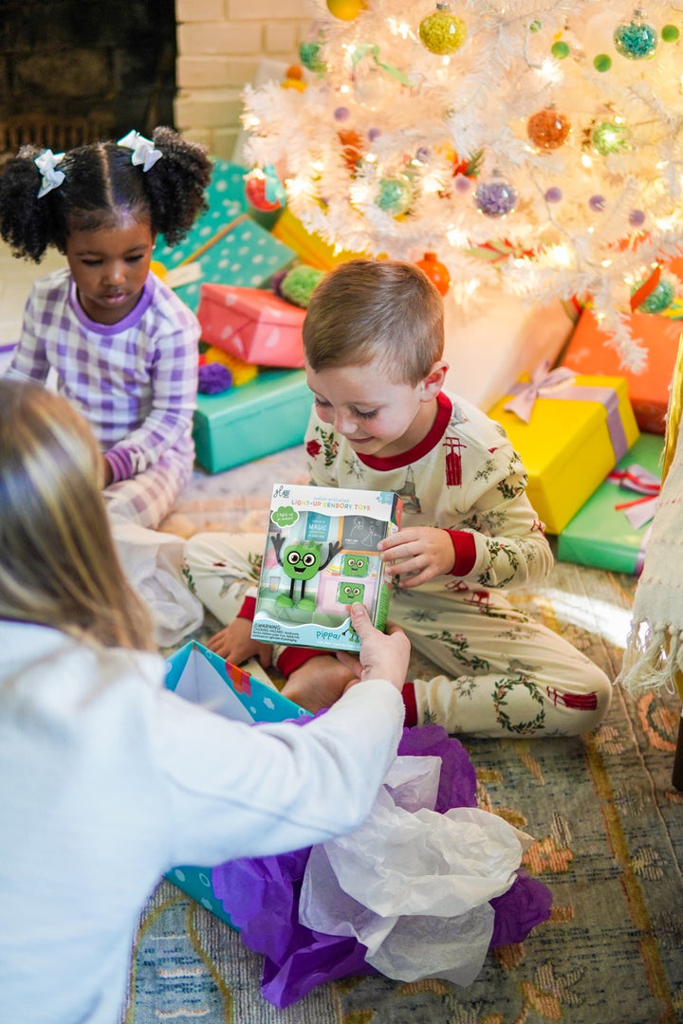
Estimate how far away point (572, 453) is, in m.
1.830
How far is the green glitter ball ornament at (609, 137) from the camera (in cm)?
165.7
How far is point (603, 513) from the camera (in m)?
1.741
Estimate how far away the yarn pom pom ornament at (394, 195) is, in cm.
180.4
